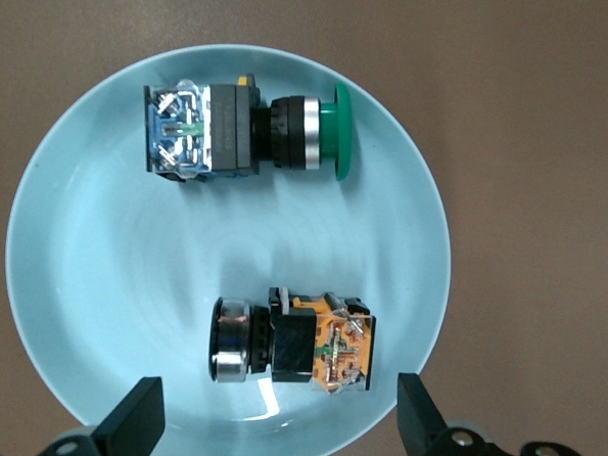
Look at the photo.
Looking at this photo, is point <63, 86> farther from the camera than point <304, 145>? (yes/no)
yes

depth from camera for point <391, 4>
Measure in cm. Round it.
18

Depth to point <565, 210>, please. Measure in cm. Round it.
19

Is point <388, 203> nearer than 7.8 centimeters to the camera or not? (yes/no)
no

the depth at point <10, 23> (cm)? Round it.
17

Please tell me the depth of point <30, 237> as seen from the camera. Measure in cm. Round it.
17

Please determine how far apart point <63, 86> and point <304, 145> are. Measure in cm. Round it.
11

